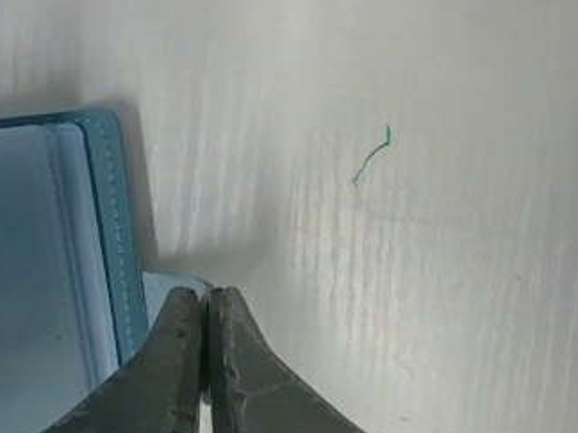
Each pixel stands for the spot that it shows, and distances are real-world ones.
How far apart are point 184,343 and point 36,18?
0.111 metres

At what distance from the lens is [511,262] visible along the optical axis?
0.679 ft

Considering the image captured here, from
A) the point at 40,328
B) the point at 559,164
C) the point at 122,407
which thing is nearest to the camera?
the point at 122,407

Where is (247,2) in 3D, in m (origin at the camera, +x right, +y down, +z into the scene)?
(-0.011, -0.052, 0.189)

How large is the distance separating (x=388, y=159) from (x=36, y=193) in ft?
0.287

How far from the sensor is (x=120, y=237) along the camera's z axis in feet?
0.610

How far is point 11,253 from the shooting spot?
17.7cm

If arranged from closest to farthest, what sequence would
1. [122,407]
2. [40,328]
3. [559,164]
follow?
[122,407] → [40,328] → [559,164]

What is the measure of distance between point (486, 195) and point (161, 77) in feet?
0.288

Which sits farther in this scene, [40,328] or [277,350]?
[277,350]

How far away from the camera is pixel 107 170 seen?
0.186 meters

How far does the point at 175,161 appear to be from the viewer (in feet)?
0.638

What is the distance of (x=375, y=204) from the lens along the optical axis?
20.1cm

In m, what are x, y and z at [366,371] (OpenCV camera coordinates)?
(0.020, 0.041, 0.209)

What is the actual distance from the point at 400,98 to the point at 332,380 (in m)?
0.076

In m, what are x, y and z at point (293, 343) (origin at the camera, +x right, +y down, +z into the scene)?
(0.001, 0.034, 0.206)

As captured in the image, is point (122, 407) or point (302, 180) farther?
point (302, 180)

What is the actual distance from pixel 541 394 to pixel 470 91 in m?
0.084

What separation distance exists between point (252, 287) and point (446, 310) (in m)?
0.052

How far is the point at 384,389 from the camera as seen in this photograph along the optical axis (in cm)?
21.1

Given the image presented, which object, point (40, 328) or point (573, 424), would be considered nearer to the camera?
point (40, 328)

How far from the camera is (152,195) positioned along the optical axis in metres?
0.195

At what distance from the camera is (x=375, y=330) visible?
8.16 inches
